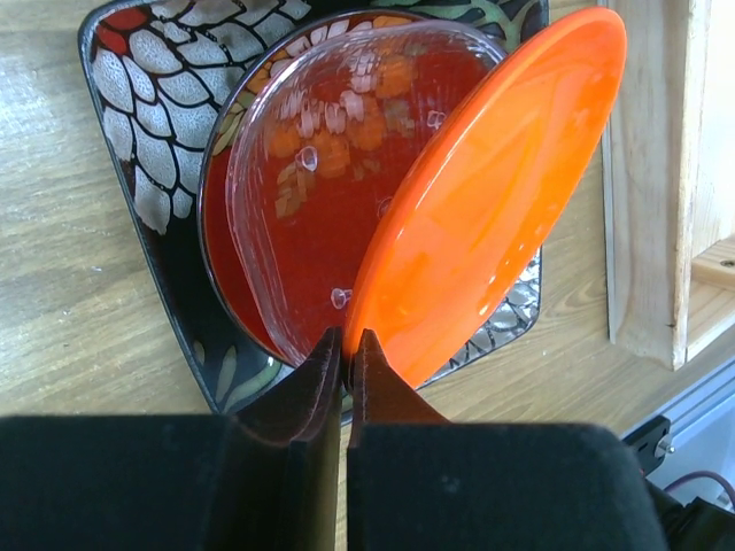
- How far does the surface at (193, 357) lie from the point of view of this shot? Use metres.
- 0.180 metres
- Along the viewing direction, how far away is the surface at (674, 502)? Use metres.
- 0.400 metres
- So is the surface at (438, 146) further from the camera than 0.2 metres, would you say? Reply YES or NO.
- NO
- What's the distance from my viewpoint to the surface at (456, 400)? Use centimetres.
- 30.6 centimetres
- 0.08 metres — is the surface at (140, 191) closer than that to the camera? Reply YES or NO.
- NO
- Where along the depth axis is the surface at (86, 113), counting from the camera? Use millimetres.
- 158 millimetres
